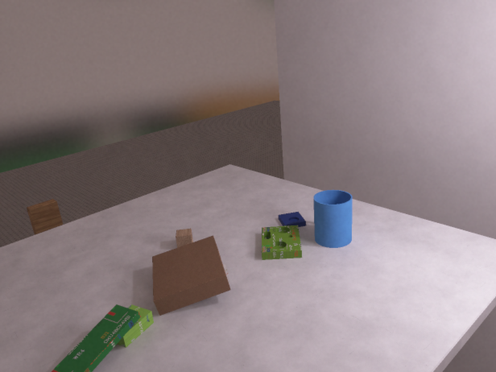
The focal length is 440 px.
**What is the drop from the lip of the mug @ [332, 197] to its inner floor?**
10.6 centimeters.

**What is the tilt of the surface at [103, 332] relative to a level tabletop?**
10 degrees.

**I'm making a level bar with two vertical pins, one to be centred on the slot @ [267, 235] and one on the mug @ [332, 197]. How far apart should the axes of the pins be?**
15.5 centimeters.

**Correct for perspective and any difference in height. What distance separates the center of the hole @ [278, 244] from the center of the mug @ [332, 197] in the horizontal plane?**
13.9 centimeters.

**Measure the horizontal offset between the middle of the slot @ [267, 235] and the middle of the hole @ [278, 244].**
5.5 centimeters.

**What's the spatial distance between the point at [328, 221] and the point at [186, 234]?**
33.5 centimeters.

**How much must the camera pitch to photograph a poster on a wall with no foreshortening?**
21 degrees.

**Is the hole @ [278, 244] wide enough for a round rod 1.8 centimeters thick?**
Yes.

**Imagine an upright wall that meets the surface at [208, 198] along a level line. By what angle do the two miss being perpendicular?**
0 degrees.

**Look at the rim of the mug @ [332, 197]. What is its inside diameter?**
8.2 centimeters.

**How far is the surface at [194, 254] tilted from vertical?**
80 degrees.

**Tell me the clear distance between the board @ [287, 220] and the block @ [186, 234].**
23.0 centimeters.

